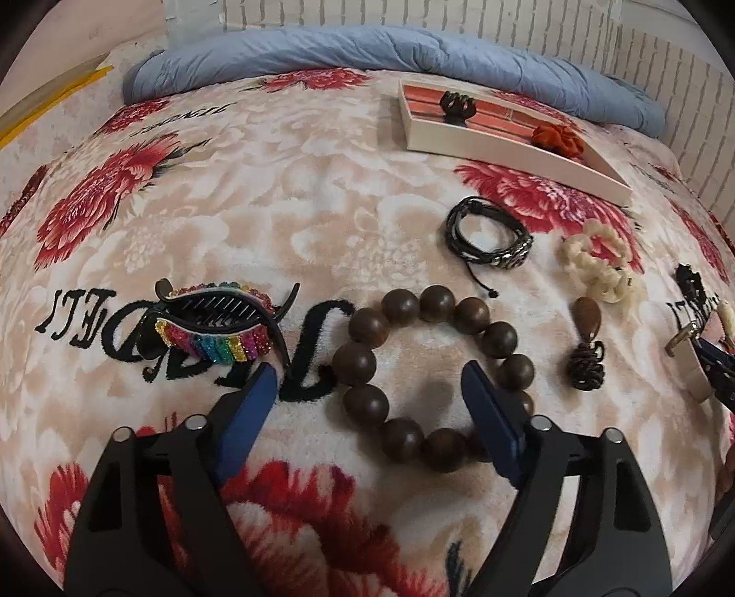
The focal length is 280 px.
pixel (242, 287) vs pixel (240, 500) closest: pixel (240, 500)
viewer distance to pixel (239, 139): 275 mm
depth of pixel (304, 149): 251 mm
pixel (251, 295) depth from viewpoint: 127 mm
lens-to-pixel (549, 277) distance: 173 mm
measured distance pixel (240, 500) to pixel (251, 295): 93 mm
